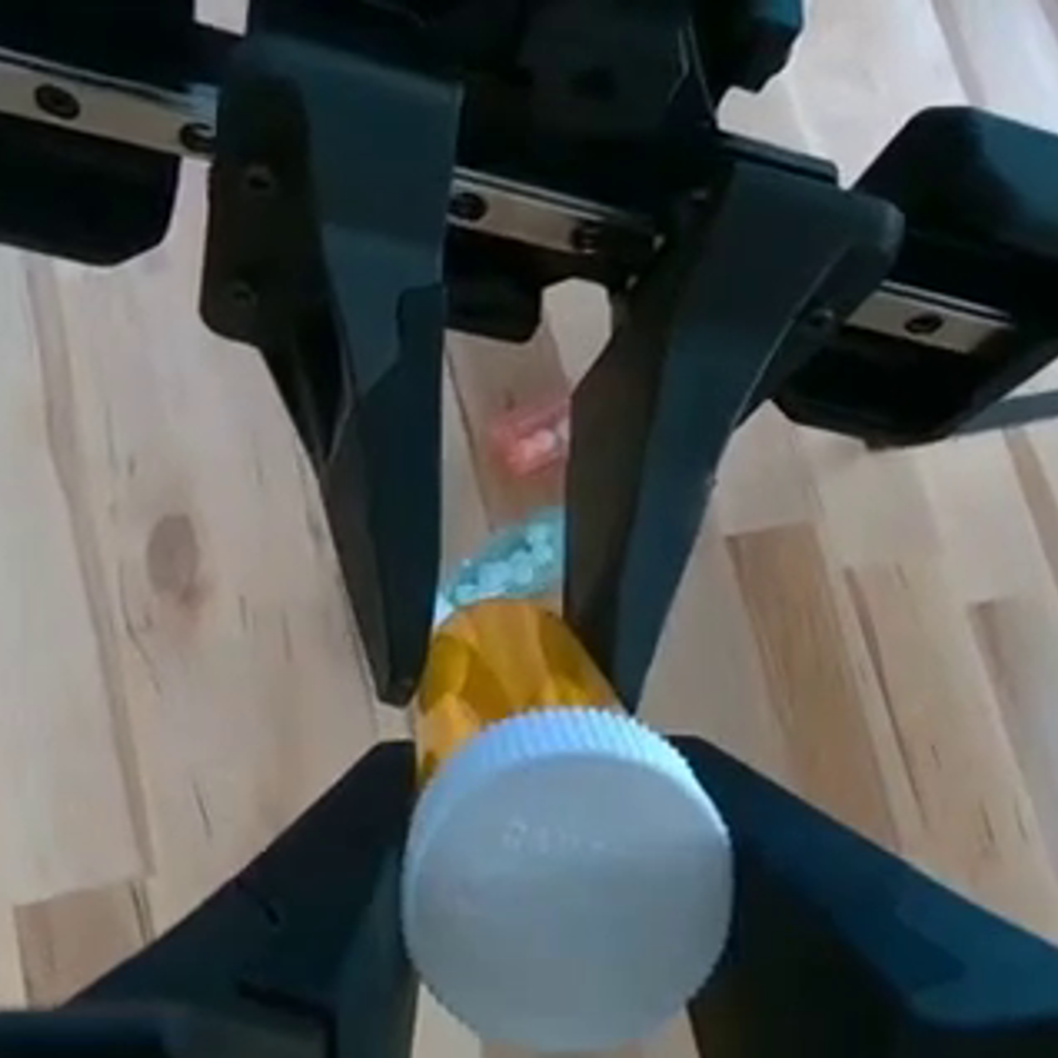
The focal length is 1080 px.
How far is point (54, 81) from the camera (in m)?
0.148
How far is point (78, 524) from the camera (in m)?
0.356
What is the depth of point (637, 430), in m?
0.144
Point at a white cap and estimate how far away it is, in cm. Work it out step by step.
Position in the image: (570, 870)
Opposite edges: (565, 710), (565, 1049)
Span in the image = 1049 - 710 = 339 px
Actual span ≈ 2.6 cm
Depth = focal length × actual span / span in the image = 1080 × 2.6 / 339 = 8.3 cm
